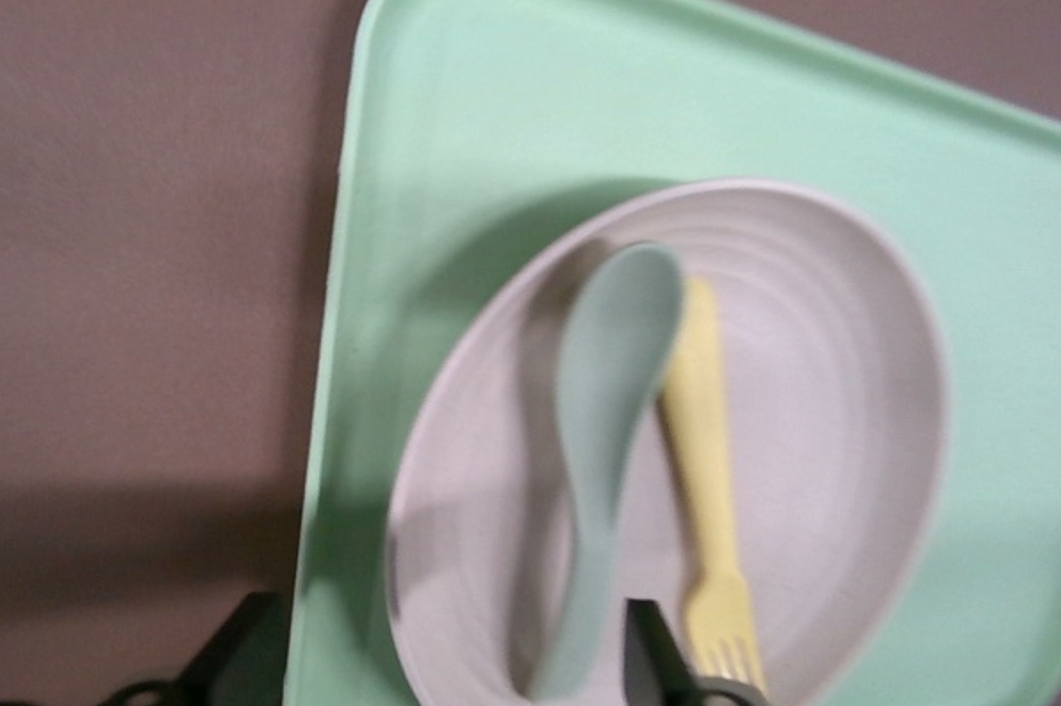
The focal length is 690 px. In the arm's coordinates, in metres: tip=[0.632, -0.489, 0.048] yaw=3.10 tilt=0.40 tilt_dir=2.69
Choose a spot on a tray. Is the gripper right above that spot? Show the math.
Tray: at (535, 88)
Where the gripper would land: (424, 596)
Gap right in the image ≈ 0.041 m
Gap up in the image ≈ 0.133 m
Image right, in the arm's axes = (cos(yaw), sin(yaw)) = (cos(3.10), sin(3.10)) = (-0.999, 0.042)
Image up, in the arm's axes = (-sin(yaw), cos(yaw)) = (-0.042, -0.999)
Move = gap right × image right + gap up × image up = 0.041 × (-0.999, 0.042) + 0.133 × (-0.042, -0.999) = (-0.047, -0.131) m
New position = tip + move = (0.632, -0.489) + (-0.047, -0.131) = (0.585, -0.620) m
Distance to move = √((-0.047)² + (-0.131)²) = 0.139 m
Lined up (within 0.02 m)? 0.139 ≥ 0.02, so no
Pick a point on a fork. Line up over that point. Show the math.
Fork: at (717, 605)
Where the gripper would land: (424, 596)
Gap right in the image ≈ 0.105 m
Gap up in the image ≈ -0.033 m
Image right, in the arm's axes = (cos(yaw), sin(yaw)) = (cos(3.10), sin(3.10)) = (-0.999, 0.042)
Image up, in the arm's axes = (-sin(yaw), cos(yaw)) = (-0.042, -0.999)
Move = gap right × image right + gap up × image up = 0.105 × (-0.999, 0.042) + (-0.033) × (-0.042, -0.999) = (-0.104, 0.037) m
New position = tip + move = (0.632, -0.489) + (-0.104, 0.037) = (0.528, -0.452) m
Distance to move = √((-0.104)² + 0.037²) = 0.110 m
Lined up to begin with (within 0.02 m)? 0.110 ≥ 0.02, so no
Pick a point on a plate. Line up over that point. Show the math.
Plate: at (833, 343)
Where the gripper would land: (424, 596)
Gap right in the image ≈ 0.146 m
Gap up in the image ≈ 0.056 m
Image right, in the arm's axes = (cos(yaw), sin(yaw)) = (cos(3.10), sin(3.10)) = (-0.999, 0.042)
Image up, in the arm's axes = (-sin(yaw), cos(yaw)) = (-0.042, -0.999)
Move = gap right × image right + gap up × image up = 0.146 × (-0.999, 0.042) + 0.056 × (-0.042, -0.999) = (-0.148, -0.050) m
New position = tip + move = (0.632, -0.489) + (-0.148, -0.050) = (0.484, -0.539) m
Distance to move = √((-0.148)² + (-0.050)²) = 0.156 m
Lined up to begin with (within 0.02 m)? 0.156 ≥ 0.02, so no
